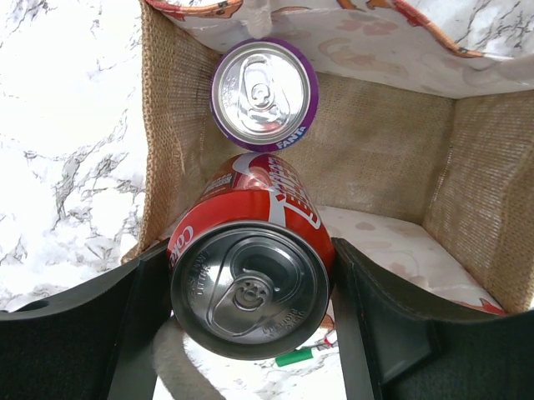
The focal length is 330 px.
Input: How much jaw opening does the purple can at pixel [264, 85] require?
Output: The purple can at pixel [264, 85] is roughly 5.0cm across.
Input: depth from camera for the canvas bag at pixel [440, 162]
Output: Measured from the camera, the canvas bag at pixel [440, 162] is 29.1cm away.
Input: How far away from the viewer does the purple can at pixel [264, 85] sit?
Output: Measured from the camera, the purple can at pixel [264, 85] is 14.7cm away.
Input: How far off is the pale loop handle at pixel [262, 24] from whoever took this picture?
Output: As far as I can tell, the pale loop handle at pixel [262, 24] is 14.8cm from the camera.
